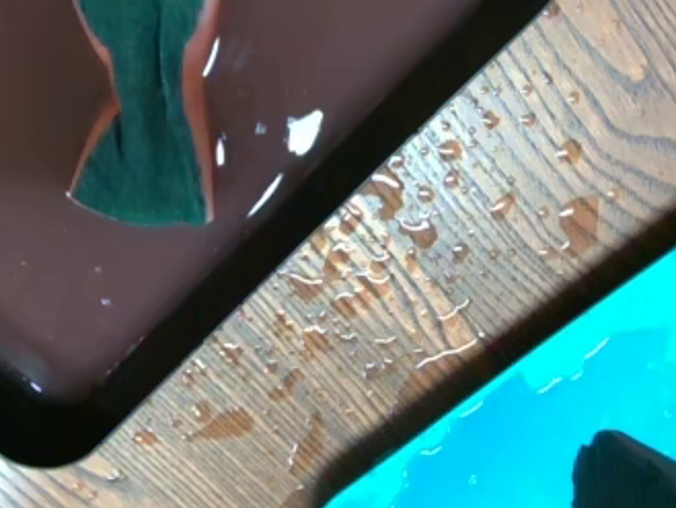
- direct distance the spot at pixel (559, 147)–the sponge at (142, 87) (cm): 17.0
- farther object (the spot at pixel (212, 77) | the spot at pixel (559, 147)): spot at pixel (559, 147)
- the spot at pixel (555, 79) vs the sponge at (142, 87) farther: spot at pixel (555, 79)
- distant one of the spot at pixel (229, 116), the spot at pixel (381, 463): spot at pixel (381, 463)
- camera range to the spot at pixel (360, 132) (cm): 25.7
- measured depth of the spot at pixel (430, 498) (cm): 32.8
